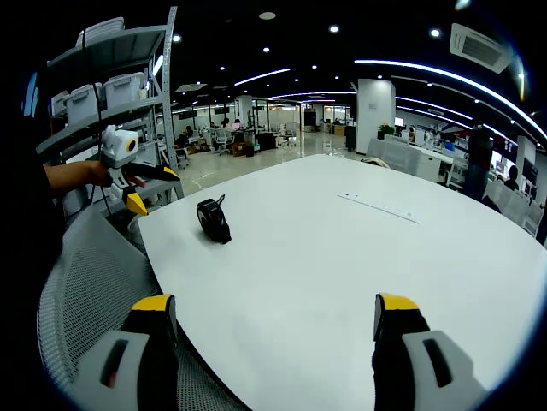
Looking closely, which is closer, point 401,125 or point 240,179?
point 240,179

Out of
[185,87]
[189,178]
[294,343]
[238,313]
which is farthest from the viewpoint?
[185,87]

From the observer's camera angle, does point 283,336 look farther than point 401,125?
No

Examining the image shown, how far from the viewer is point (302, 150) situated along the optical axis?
4.86 meters

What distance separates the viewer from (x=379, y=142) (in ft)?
3.77

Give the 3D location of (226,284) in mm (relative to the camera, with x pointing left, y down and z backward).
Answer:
(89, 128, -292)

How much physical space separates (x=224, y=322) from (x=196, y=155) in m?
5.98

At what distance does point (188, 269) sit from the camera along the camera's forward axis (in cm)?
32.3

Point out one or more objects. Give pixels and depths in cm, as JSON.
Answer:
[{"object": "tape measure", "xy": [214, 220], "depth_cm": 38.3}]

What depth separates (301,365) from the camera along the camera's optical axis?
0.547 ft

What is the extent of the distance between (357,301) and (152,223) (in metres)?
0.59

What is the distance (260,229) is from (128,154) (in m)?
0.35

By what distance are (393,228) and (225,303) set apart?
44.1 cm

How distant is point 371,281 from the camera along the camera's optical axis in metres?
0.28

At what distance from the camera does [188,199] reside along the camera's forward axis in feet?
2.04

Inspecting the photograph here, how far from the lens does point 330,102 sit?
212.93 inches

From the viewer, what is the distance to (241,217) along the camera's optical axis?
49.2 centimetres

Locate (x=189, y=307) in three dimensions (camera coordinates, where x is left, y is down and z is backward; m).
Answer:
(0.144, 0.157, -0.244)
